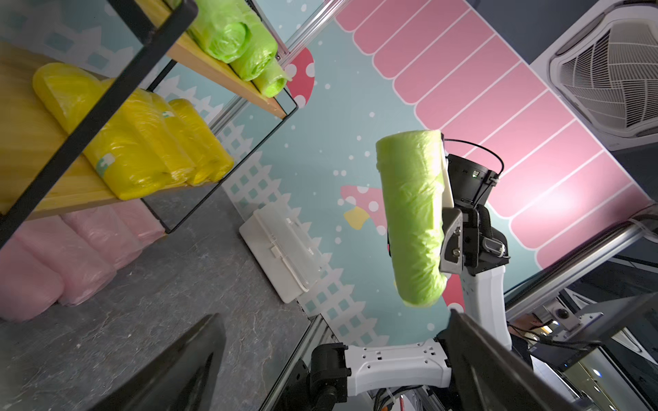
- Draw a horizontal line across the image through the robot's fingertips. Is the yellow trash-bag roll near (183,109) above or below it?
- above
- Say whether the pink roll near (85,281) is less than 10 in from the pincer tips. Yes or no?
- no
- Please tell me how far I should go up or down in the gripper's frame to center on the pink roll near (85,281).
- down 4.7 in
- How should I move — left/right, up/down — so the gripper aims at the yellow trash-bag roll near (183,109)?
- left 9.6 in and up 1.7 in
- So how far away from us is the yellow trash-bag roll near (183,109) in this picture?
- 14.9 in
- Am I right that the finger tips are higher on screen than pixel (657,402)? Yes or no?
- yes
